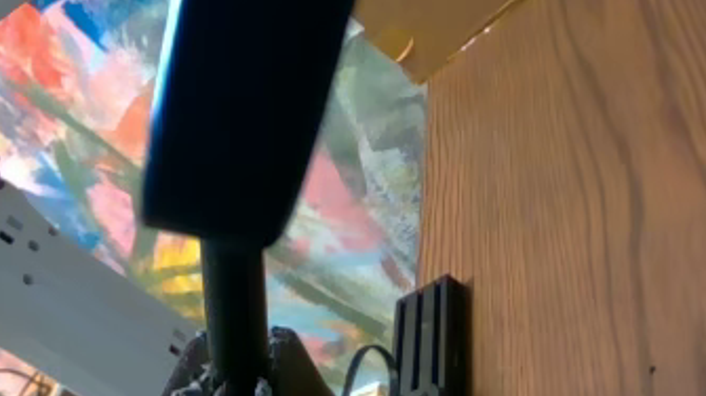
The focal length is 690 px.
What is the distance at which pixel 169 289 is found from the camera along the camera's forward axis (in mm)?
1322

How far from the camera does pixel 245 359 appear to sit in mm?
82

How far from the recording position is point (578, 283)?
0.506 meters

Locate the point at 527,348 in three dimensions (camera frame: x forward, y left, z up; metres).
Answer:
(0.506, -0.115, -0.101)

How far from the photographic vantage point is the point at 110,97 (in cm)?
100.3

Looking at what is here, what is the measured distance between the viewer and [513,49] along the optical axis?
0.754 m

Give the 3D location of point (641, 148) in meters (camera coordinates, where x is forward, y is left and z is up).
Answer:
(0.527, -0.199, 0.037)

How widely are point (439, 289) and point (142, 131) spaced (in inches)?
24.93

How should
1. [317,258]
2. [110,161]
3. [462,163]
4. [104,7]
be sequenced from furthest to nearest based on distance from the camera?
[317,258], [110,161], [104,7], [462,163]

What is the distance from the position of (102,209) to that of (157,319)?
895mm

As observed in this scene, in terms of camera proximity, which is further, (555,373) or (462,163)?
(462,163)

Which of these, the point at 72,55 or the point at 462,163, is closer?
the point at 462,163

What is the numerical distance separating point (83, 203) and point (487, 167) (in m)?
0.804

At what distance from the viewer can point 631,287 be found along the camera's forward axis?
1.542ft

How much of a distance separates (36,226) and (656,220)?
38.3 cm

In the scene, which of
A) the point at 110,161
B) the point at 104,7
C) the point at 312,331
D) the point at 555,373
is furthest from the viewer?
the point at 312,331

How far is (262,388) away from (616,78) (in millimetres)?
571

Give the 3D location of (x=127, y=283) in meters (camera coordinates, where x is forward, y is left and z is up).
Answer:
(0.369, 0.125, -0.048)

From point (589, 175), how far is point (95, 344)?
1.261 feet

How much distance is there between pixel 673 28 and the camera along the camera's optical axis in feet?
1.880

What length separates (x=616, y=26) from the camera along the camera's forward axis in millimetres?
634

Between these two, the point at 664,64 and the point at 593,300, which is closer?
the point at 593,300

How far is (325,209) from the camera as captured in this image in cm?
110.2
